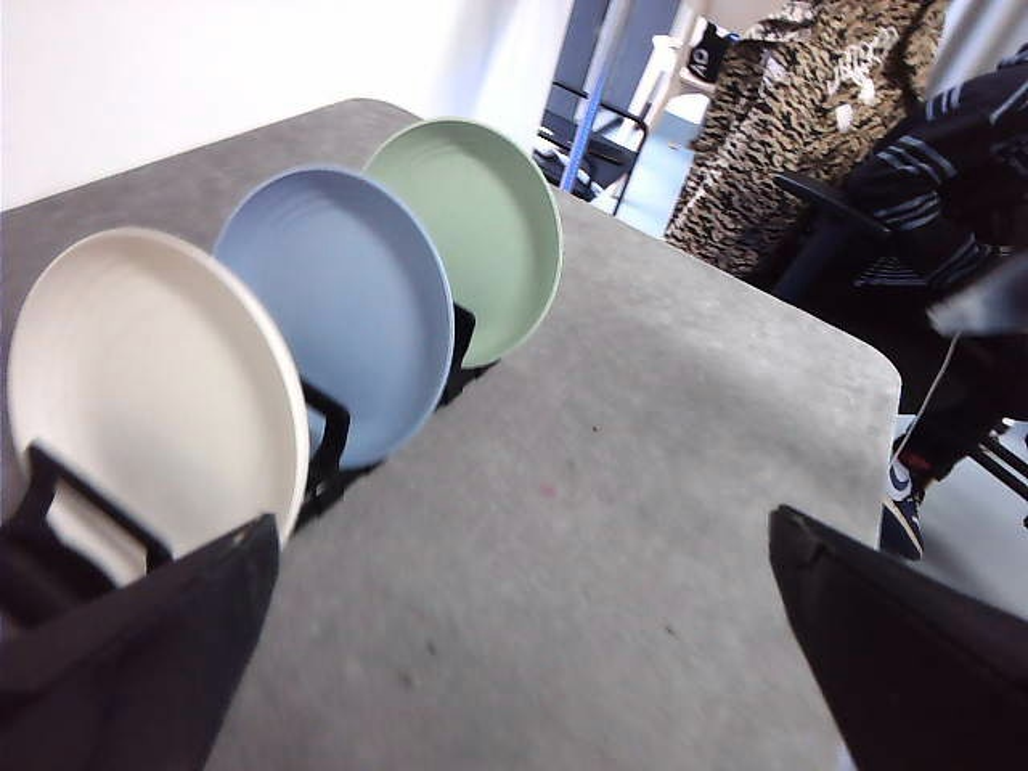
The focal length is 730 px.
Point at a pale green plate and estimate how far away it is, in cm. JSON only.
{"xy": [474, 225], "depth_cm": 60.1}
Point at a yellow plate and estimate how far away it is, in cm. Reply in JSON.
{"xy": [153, 387], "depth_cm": 42.2}
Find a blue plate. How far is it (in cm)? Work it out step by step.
Pixel: (339, 307)
Edge pixels: (281, 174), (422, 423)
Apparent size = √((422 − 281)² + (423 − 174)²) = 286 px
Real size ≈ 19.7 cm
Depth = focal length × real size ÷ apparent size = 730 × 19.7 ÷ 286 = 50.3 cm
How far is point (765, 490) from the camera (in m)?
0.632
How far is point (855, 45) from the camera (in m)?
1.400
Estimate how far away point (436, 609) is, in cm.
47.1
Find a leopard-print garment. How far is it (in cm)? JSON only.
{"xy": [787, 113], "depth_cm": 147.1}
